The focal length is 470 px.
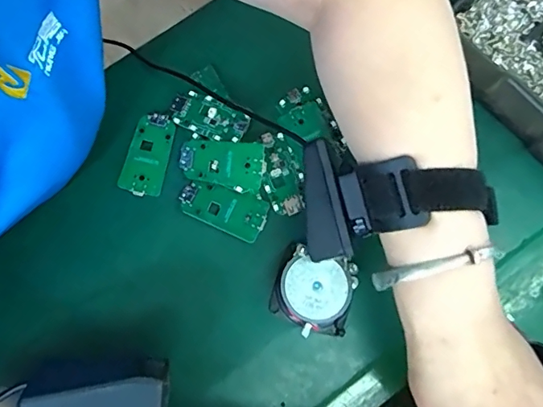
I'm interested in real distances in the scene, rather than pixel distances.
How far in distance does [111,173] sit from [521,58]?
318mm

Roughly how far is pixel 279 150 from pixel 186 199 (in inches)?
3.11

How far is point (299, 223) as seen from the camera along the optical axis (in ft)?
1.121

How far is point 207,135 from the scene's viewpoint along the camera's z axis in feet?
1.132

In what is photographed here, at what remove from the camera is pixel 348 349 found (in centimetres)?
33.0

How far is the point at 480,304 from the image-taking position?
0.234m

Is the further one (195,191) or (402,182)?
(195,191)

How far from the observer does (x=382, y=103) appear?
0.752 feet

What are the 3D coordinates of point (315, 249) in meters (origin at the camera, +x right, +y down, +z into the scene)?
(0.025, 0.026, 0.280)

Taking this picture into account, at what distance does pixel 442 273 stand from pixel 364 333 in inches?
4.56

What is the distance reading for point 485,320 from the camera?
0.235m

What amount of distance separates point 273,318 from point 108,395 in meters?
0.126

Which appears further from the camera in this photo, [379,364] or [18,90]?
[379,364]

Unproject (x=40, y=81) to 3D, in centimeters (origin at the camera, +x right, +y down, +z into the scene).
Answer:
(-12.3, -6.5, 23.6)

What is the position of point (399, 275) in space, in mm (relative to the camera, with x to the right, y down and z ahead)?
(62, 34, 239)

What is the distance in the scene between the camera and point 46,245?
1.135 ft

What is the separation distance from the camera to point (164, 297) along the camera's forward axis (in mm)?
335

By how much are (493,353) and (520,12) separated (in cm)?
26.6

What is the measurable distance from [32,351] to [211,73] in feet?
0.775

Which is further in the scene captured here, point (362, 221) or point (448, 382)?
point (362, 221)

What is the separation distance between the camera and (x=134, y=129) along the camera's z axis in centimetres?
35.4

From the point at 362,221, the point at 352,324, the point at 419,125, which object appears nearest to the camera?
the point at 419,125

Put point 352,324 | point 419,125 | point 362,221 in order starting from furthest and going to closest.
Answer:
point 352,324
point 362,221
point 419,125
